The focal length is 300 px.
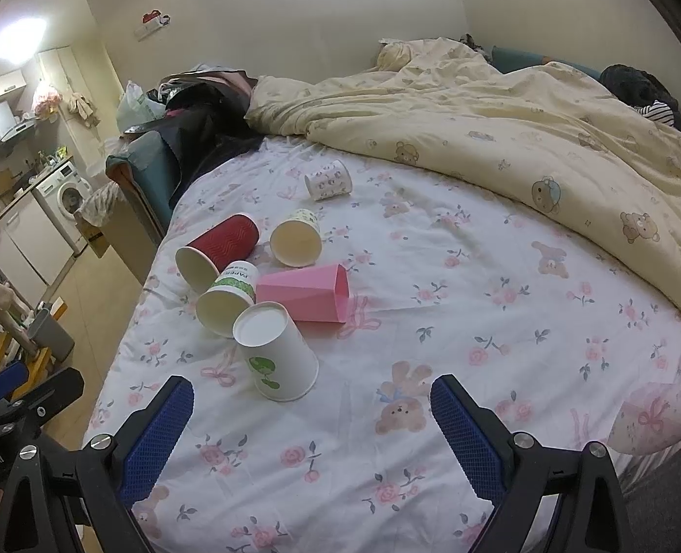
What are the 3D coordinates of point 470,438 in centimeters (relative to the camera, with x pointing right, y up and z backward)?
(4.3, -5.0, -8.0)

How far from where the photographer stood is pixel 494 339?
280 millimetres

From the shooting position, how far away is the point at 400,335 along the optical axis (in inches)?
12.27

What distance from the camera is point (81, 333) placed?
1.169 meters

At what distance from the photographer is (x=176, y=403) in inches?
3.54

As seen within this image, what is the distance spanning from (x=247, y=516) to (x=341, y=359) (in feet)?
0.596

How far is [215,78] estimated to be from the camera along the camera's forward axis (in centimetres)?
107.5

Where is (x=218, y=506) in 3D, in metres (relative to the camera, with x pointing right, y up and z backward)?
(-0.100, -0.197, -0.185)

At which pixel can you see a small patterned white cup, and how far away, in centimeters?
[329,180], 52.8 centimeters

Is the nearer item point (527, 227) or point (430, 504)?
point (430, 504)

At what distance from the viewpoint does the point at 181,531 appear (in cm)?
16.2

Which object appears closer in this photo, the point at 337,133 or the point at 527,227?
the point at 527,227

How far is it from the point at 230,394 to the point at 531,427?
0.299 meters

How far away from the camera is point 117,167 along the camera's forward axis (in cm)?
49.1

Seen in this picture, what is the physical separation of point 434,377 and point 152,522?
1.007 feet

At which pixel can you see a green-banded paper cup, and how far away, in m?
(226,296), 0.312 m

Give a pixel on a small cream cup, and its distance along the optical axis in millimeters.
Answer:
(296,239), 401 millimeters

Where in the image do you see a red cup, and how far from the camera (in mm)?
[218,253], 387 mm

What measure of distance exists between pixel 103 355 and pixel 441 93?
168.4cm

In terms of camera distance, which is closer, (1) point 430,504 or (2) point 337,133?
(1) point 430,504

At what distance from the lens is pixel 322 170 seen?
531mm

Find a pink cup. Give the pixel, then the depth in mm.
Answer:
[306, 294], 310 mm
